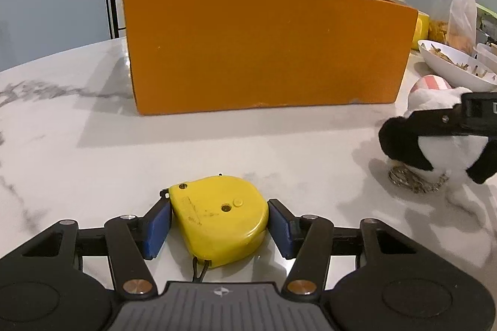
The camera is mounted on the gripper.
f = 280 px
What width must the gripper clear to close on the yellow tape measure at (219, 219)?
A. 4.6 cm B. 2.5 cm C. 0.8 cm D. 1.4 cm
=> A. 4.6 cm
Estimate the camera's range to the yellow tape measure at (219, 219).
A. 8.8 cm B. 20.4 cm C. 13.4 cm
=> C. 13.4 cm
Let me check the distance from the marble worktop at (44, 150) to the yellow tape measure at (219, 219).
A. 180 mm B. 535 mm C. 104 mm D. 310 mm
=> A. 180 mm
